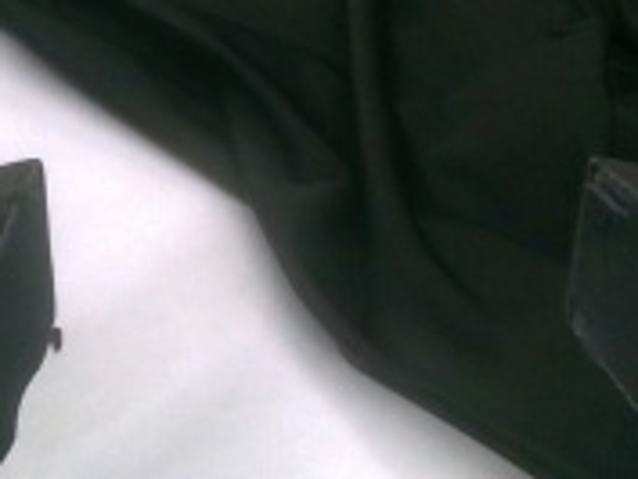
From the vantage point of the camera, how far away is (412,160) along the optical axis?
0.694 ft

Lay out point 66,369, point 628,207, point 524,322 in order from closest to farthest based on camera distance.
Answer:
point 628,207 < point 66,369 < point 524,322

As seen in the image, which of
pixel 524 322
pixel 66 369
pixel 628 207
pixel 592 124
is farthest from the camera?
pixel 592 124

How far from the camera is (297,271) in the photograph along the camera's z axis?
183 millimetres

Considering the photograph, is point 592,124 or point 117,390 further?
point 592,124

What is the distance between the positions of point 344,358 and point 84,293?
60 millimetres

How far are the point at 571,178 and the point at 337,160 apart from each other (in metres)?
0.064

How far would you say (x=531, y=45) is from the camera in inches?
9.76

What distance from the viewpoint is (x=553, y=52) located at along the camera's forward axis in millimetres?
244

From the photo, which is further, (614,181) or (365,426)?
(365,426)

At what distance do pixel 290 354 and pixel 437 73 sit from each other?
0.331ft

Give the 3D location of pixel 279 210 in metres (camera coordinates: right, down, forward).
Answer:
(-0.010, -0.007, 0.193)

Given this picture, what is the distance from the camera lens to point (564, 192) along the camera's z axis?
0.701ft

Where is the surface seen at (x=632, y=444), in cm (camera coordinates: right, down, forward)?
(6.5, 4.3, 17.7)

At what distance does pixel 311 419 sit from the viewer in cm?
17.2

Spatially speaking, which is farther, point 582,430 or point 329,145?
point 329,145

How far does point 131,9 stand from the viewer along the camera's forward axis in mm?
206

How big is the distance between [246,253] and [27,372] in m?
0.102

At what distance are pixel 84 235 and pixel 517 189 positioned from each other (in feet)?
0.365

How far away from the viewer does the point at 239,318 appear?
0.180 m

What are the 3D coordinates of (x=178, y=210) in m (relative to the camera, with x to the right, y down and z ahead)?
(-0.035, -0.007, 0.190)

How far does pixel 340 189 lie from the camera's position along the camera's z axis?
0.199 meters

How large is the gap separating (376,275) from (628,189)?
97mm
